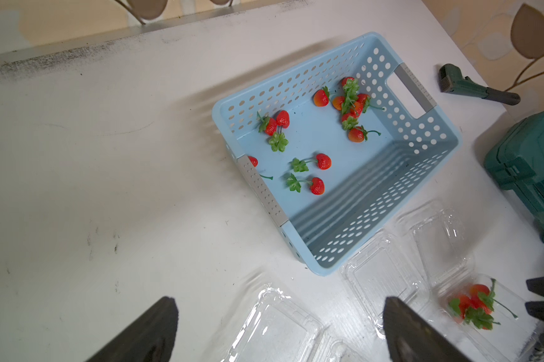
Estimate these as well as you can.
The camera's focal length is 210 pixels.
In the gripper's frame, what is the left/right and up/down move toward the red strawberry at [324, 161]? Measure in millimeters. right: 67 millimeters / down: 26 millimeters
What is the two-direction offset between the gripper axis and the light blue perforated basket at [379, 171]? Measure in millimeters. right: 166 millimeters / down: 49 millimeters
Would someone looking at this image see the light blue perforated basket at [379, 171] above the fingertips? yes
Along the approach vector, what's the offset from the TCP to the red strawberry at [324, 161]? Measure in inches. about 9.6 inches
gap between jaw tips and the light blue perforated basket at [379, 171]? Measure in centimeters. about 31.8 centimeters
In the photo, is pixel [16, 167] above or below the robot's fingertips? above
